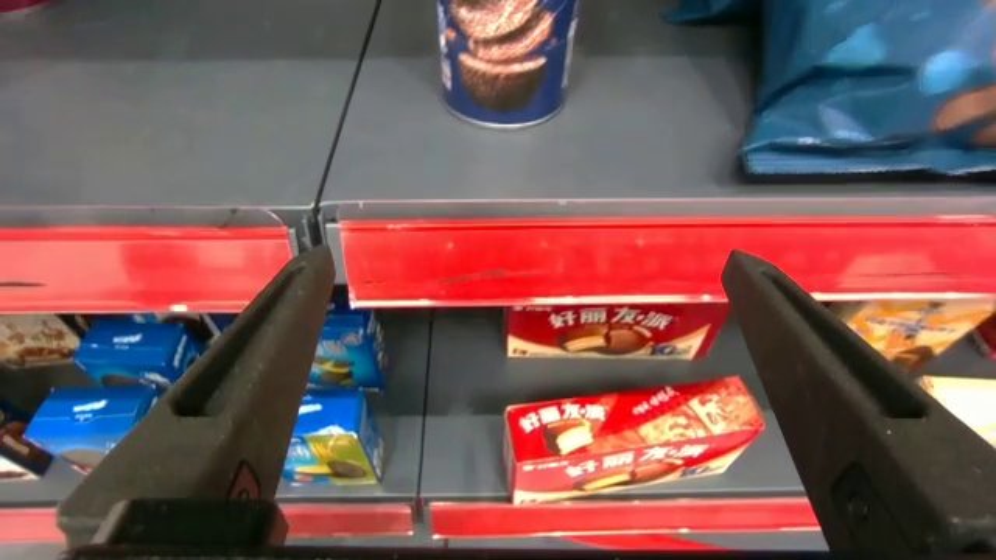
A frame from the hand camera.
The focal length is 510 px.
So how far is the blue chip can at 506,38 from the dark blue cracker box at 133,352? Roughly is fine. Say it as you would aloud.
five hundred fourteen millimetres
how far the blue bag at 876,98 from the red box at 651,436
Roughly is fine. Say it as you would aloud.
three hundred fifty-seven millimetres
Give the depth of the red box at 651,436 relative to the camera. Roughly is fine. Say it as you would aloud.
four hundred seventy-nine millimetres
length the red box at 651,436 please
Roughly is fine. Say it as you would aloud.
two hundred forty-five millimetres
